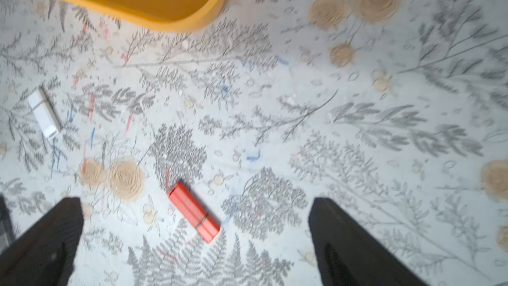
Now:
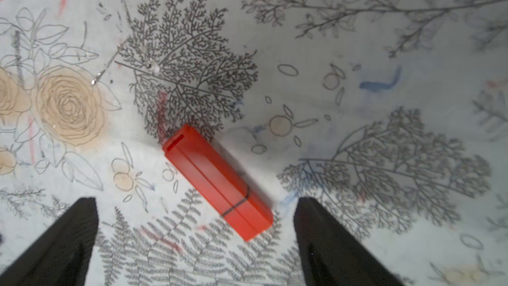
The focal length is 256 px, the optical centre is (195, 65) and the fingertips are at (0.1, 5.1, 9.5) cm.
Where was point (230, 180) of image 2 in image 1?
[198, 208]
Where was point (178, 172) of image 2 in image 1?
[175, 207]
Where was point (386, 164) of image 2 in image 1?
[265, 195]
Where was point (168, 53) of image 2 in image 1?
[170, 148]
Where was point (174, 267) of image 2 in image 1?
[174, 274]
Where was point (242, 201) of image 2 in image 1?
[203, 218]
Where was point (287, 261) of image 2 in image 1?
[232, 259]
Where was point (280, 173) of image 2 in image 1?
[222, 204]
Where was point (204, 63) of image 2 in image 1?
[185, 152]
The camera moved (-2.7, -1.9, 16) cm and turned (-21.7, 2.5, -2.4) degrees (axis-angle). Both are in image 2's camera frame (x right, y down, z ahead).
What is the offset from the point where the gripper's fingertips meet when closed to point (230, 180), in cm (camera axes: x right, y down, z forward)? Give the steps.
Match in image 1: (198, 208)
Lens distortion: small, but non-square pixels can throw off triangulation
Estimated depth ≈ 11.1 cm
Right of the camera ≈ 1.5 cm
Down from the camera ≈ 4.7 cm
From the fingertips = (right, down, depth) - fingertips = (1.5, 4.7, 11.1) - (0.1, 5.1, 9.5) = (1.4, -0.4, 1.6) cm
Between the fingers? no
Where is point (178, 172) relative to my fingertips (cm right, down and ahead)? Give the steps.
Match in image 1: (175, 207)
Lens distortion: small, but non-square pixels can throw off triangulation
Estimated depth ≈ 12.3 cm
Right of the camera ≈ -0.8 cm
Down from the camera ≈ 4.8 cm
From the fingertips = (right, down, depth) - fingertips = (-0.8, 4.8, 12.3) - (0.1, 5.1, 9.5) = (-0.9, -0.3, 2.8) cm
Between the fingers? no
